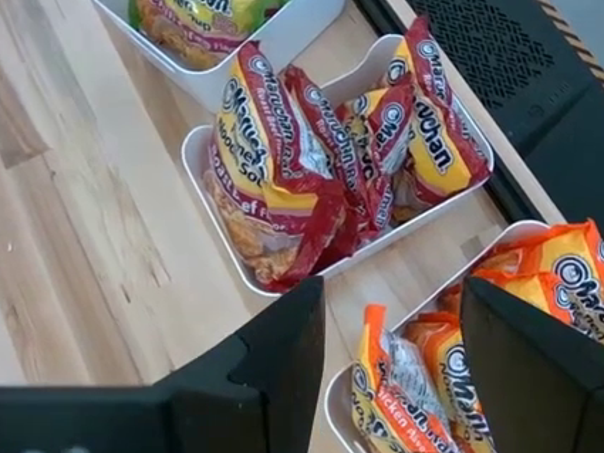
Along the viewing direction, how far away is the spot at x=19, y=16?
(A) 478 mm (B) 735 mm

(A) 478 mm

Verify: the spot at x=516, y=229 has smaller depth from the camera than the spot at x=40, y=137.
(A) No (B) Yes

(B) Yes

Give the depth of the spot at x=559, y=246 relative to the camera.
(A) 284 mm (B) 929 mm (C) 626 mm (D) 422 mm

(A) 284 mm

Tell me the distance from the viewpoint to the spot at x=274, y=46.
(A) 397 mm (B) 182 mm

(A) 397 mm

